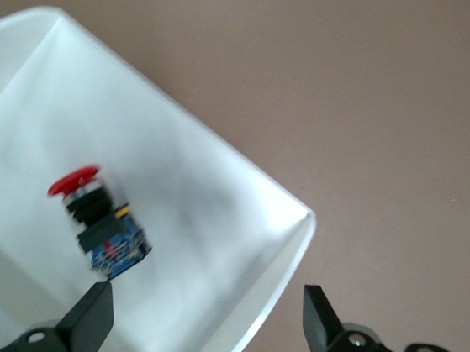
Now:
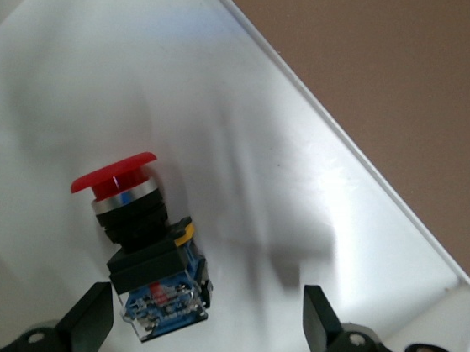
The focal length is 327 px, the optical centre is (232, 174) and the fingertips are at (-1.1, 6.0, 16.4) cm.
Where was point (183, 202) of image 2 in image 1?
[123, 194]
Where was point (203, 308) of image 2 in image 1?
[140, 254]
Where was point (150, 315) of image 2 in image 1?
[107, 264]
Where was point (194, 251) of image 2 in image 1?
[133, 222]
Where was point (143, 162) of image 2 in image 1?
[91, 171]
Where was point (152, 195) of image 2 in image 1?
[99, 189]
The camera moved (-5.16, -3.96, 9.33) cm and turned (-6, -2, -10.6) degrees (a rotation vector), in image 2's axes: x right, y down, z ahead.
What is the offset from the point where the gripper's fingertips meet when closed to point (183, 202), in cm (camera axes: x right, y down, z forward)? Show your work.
Same point in image 1: (123, 194)
Lens distortion: small
Corrected for the turn = (123, 194) rotated by (6, 2, 10.6) degrees = (137, 141)
Disparity in y = 141 - 202 = -61 px
Pixels from centre = 141 - 174 = -33 px
Depth = (focal length * move down - pixels from centre * move ahead) / disparity = (327 * (-3.96) - (-33) * 9.33) / (-61) = (-1294.92 - (-307.89)) / (-61) = -987.03 / (-61) = 16.2 cm
Right of the camera = (x - centre x) * depth / focal length = (183 - 232) * 16.2 / 327 = -2.4 cm
Down from the camera = (y - centre y) * depth / focal length = (202 - 174) * 16.2 / 327 = 1.4 cm
From the fingertips = (right, down, depth) - fingertips = (-2.4, 1.4, 16.2) - (-1.1, 6.0, 16.4) = (-1.3, -4.6, -0.2) cm
Is that point where the fingertips would close? no
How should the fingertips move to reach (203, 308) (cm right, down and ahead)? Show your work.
Same point in image 1: (140, 254)
Lens distortion: small
Corrected for the turn = (140, 254) rotated by (6, 2, 10.6) degrees = (144, 201)
Disparity in y = 201 - 308 = -107 px
Pixels from centre = 201 - 174 = 27 px
Depth = (focal length * move down - pixels from centre * move ahead) / disparity = (327 * (-3.96) - 27 * 9.33) / (-107) = (-1294.92 - 251.91) / (-107) = -1546.83 / (-107) = 14.5 cm
Right of the camera = (x - centre x) * depth / focal length = (203 - 232) * 14.5 / 327 = -1.3 cm
Down from the camera = (y - centre y) * depth / focal length = (308 - 174) * 14.5 / 327 = 5.9 cm
From the fingertips = (right, down, depth) - fingertips = (-1.3, 5.9, 14.5) - (-1.1, 6.0, 16.4) = (-0.2, -0.1, -1.9) cm
Is that point where the fingertips would close? yes
